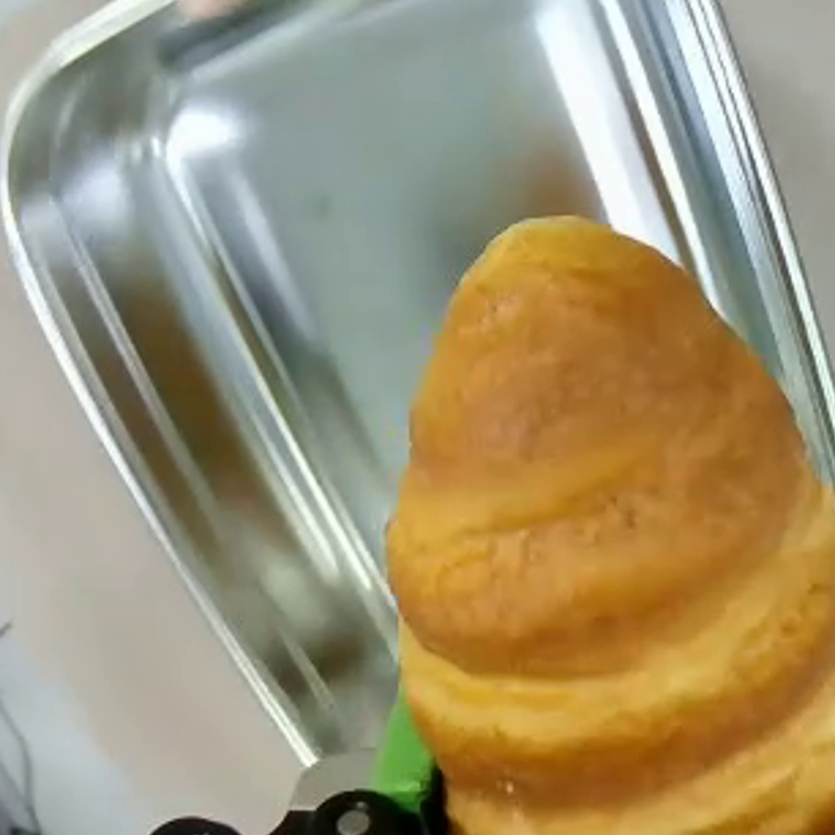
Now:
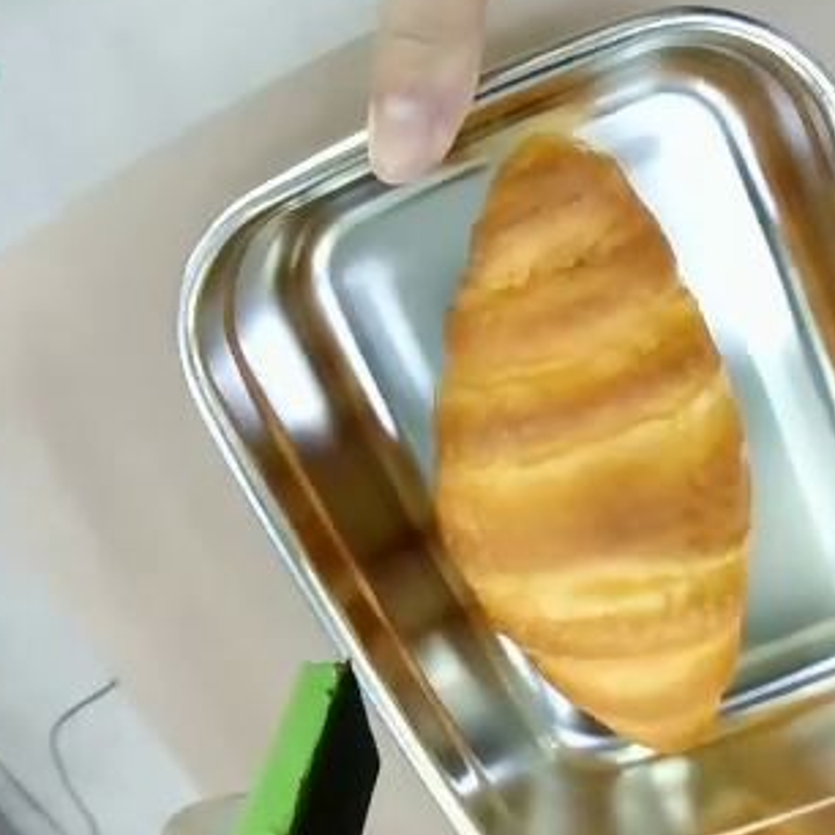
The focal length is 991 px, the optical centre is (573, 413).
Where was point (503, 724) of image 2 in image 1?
[347, 625]
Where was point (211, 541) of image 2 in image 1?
[61, 422]
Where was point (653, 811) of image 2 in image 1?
hidden
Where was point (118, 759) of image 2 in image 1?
[48, 678]
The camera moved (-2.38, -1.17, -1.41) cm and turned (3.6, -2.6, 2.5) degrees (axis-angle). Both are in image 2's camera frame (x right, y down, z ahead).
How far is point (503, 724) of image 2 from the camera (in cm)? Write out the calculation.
Match in image 1: (347, 625)
Lens distortion: too large to triangulate
Depth ≈ 24.5 cm
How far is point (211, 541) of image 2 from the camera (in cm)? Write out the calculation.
Match in image 1: (61, 422)
Lens distortion: too large to triangulate
Depth ≈ 24.9 cm
